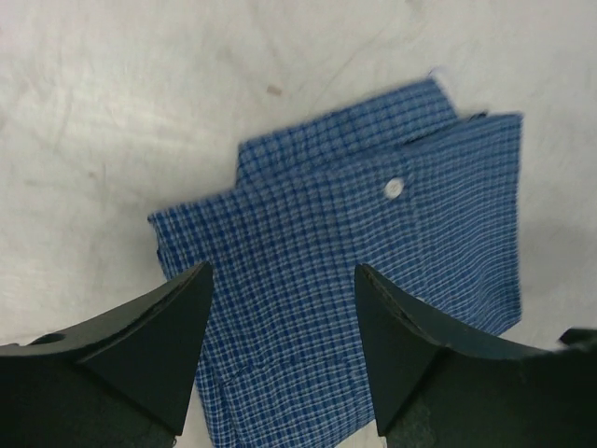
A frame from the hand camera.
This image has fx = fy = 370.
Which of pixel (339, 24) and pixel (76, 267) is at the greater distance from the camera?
Pixel (339, 24)
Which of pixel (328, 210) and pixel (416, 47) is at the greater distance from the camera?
Pixel (416, 47)
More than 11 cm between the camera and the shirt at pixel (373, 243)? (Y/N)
Y
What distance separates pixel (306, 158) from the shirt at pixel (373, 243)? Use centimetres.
7.2 cm
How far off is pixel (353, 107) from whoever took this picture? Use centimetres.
25.2 cm
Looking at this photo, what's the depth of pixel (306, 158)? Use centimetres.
24.2 cm
